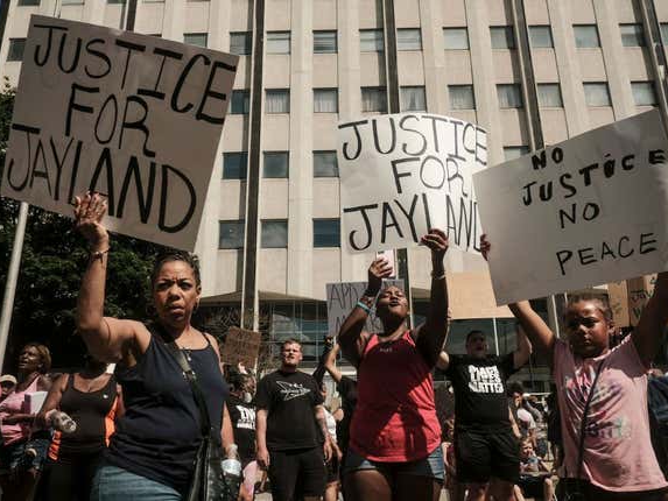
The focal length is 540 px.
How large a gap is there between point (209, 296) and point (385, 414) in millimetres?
22303

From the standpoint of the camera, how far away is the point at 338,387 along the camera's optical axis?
22.9 feet

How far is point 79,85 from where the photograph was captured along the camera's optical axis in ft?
11.0

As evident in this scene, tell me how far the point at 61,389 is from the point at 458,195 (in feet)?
12.8

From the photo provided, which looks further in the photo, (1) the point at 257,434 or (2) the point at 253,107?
(2) the point at 253,107

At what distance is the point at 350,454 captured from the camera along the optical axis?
361cm

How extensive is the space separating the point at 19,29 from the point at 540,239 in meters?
33.4

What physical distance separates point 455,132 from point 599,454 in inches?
117

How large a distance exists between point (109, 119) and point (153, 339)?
1617 mm

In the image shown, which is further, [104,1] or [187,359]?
[104,1]

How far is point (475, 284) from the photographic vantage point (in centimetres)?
1796

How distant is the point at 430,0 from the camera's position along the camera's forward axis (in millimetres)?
28404

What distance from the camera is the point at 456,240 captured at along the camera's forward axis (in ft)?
14.2

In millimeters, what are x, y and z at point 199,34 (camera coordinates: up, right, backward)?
(11392, -7051, -28644)

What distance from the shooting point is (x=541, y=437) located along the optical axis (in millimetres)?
12873

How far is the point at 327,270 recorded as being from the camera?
81.5ft

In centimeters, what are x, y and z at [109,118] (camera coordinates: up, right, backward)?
(80, -136, -331)

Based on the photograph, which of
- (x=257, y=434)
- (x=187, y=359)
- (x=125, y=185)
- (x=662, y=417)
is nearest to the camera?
(x=187, y=359)

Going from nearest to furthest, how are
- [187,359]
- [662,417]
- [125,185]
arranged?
[187,359], [125,185], [662,417]

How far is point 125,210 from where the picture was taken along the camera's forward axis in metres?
3.09

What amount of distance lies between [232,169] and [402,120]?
22704 millimetres

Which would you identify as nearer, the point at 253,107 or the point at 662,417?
the point at 662,417

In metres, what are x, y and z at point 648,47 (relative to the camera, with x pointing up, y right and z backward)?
(10.20, 15.79, -26.82)
